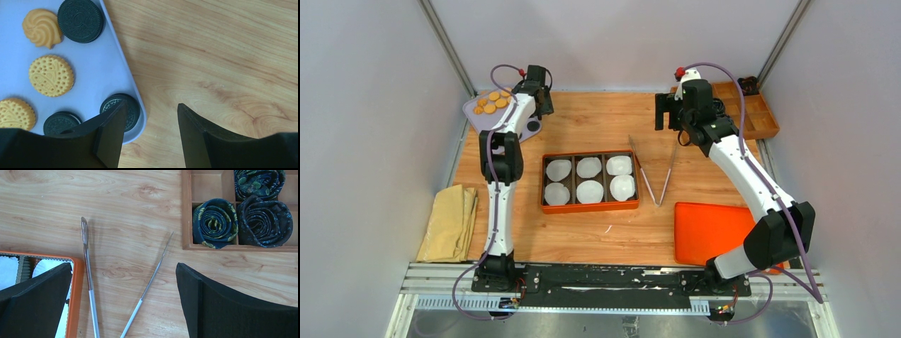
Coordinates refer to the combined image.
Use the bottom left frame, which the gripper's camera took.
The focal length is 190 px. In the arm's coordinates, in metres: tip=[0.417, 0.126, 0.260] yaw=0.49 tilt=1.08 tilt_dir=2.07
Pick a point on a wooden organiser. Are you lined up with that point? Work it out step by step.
Wooden organiser: at (207, 192)
Spot straight below the gripper: (129, 276)
Offset right in the picture ≈ 0.171 m
Offset up in the picture ≈ 0.180 m
Picture right, in the arm's axes = (cos(yaw), sin(yaw)) = (cos(0.49), sin(0.49)) = (0.882, 0.471)
Picture up, in the arm's axes = (-sin(yaw), cos(yaw)) = (-0.471, 0.882)
Move = offset right × picture right + offset up × picture up = 0.171 × (0.882, 0.471) + 0.180 × (-0.471, 0.882) = (0.066, 0.239) m
New position = tip + move = (0.417, 0.126) + (0.066, 0.239) = (0.483, 0.365) m
Length of the move = √(0.066² + 0.239²) = 0.248 m
Lined up (within 0.02 m)? 0.248 ≥ 0.02, so no
